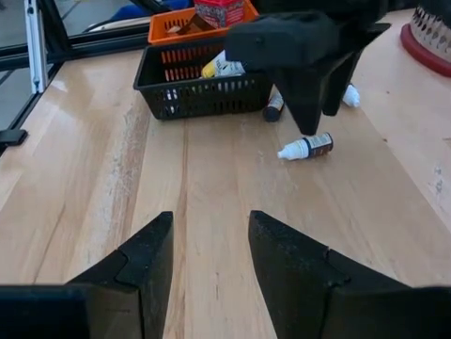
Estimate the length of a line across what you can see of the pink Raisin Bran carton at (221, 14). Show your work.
Physical size: about 6.4 cm
Edge pixels: (197, 14), (243, 14)
Apparent size = 243 - 197 = 46 px
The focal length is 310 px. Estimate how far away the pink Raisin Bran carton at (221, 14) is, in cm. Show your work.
Depth = focal length * physical size / apparent size = 310 * 6.4 / 46 = 43.1 cm
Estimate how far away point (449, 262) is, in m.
0.199
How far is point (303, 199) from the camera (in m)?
0.256
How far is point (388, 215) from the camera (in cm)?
23.2
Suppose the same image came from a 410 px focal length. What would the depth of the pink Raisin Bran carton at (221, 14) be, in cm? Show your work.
Depth = focal length * physical size / apparent size = 410 * 6.4 / 46 = 57.0 cm
